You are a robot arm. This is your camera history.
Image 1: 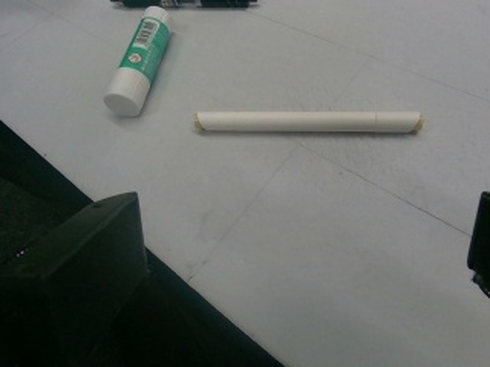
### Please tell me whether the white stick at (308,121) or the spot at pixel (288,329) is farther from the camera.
The white stick at (308,121)

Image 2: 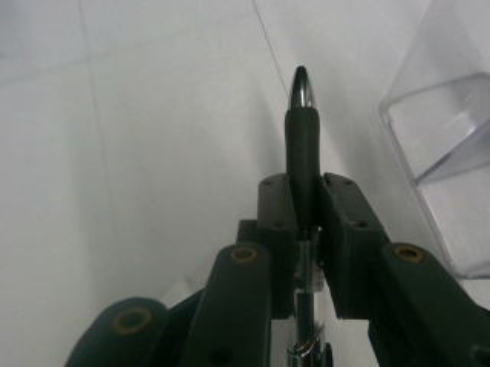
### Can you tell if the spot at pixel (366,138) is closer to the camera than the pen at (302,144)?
No

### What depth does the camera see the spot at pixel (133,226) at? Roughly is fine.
Around 15cm

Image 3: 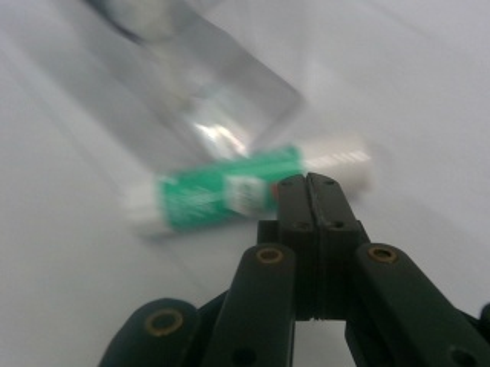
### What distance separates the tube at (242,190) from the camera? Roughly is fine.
Around 13cm

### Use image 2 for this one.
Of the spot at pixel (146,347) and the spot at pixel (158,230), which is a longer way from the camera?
The spot at pixel (158,230)

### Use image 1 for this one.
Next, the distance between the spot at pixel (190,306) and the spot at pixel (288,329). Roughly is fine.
Around 6cm

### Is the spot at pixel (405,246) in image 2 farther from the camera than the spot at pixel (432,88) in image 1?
No

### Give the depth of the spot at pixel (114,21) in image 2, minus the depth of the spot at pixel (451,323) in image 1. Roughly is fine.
4cm

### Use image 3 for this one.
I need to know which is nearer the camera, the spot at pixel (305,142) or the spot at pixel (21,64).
The spot at pixel (305,142)

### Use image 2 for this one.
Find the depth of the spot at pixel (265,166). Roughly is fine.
Around 15cm

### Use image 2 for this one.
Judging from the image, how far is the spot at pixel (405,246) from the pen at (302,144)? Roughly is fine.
Around 4cm

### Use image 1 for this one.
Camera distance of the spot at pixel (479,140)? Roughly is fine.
Around 19cm

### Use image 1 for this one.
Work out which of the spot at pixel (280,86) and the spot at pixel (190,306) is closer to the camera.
The spot at pixel (190,306)

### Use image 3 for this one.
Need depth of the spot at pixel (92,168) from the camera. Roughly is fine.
Around 17cm

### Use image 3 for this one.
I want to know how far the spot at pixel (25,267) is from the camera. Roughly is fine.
Around 16cm

